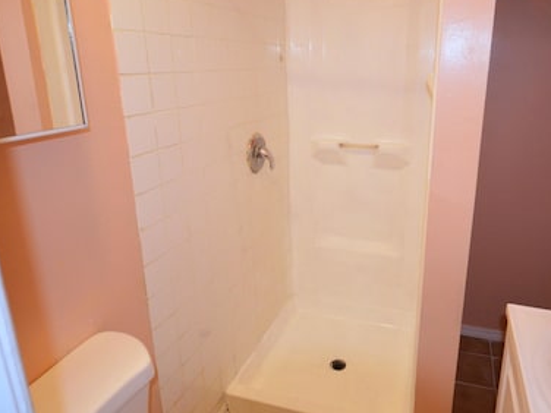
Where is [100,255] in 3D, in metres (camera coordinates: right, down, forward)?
(-0.45, 0.12, 1.08)

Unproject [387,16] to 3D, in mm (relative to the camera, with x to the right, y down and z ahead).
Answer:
(570, -962, 1805)

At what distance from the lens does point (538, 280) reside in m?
1.97

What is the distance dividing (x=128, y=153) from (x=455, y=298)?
3.57 ft

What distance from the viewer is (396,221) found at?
2131 mm

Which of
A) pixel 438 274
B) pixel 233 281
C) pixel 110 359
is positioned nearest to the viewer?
pixel 110 359

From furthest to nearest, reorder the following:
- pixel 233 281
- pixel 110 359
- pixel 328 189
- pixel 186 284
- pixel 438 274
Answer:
pixel 328 189
pixel 233 281
pixel 186 284
pixel 438 274
pixel 110 359

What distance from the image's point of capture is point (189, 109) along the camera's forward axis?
4.42 feet

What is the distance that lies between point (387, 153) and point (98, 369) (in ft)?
5.23

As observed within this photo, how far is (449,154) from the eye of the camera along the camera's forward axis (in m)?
1.07

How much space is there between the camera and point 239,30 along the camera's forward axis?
1.58 m

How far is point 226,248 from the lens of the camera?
1684 millimetres

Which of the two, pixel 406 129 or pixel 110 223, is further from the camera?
pixel 406 129

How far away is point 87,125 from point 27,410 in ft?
2.25

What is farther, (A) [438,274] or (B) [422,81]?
(B) [422,81]

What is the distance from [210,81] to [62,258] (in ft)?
2.57

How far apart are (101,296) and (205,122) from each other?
0.67m

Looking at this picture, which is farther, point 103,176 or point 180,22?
point 180,22

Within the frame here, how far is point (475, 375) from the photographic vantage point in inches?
77.1

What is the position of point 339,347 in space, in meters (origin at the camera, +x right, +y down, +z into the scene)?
(0.37, 0.77, 2.17)

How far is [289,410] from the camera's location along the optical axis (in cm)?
171

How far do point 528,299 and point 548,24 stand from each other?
1439 millimetres

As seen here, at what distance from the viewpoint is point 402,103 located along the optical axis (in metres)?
1.92
